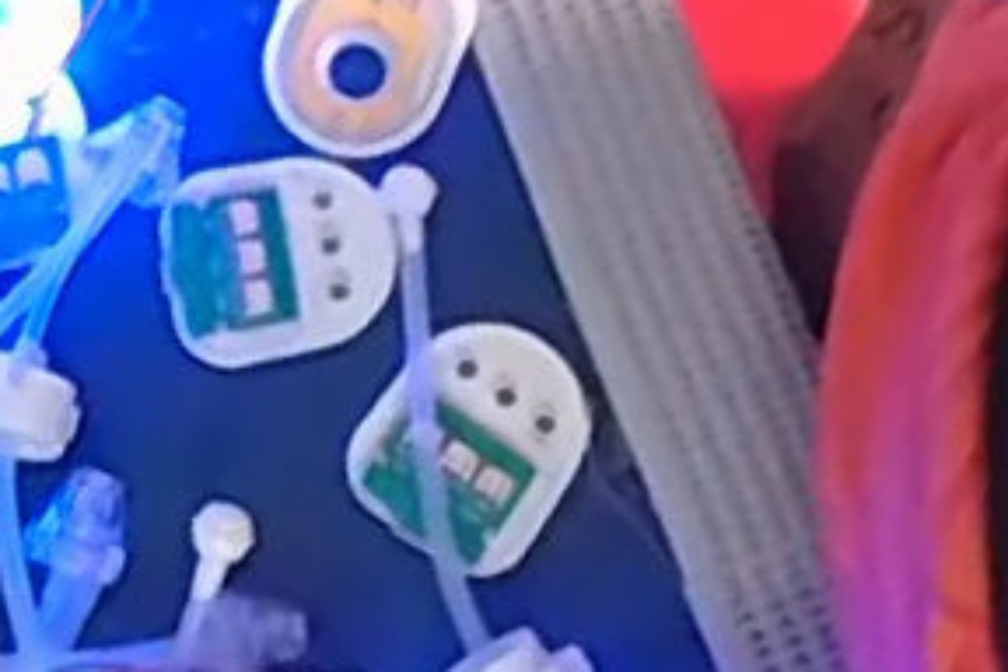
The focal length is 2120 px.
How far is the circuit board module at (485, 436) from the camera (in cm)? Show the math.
Endpoints: (550, 344), (404, 543)
Real size ≈ 6.1 cm
Size in pixels = √((550 - 404)² + (543 - 344)²) = 247 px
Depth = focal length × real size / size in pixels = 2120 × 6.1 / 247 = 52.4 cm
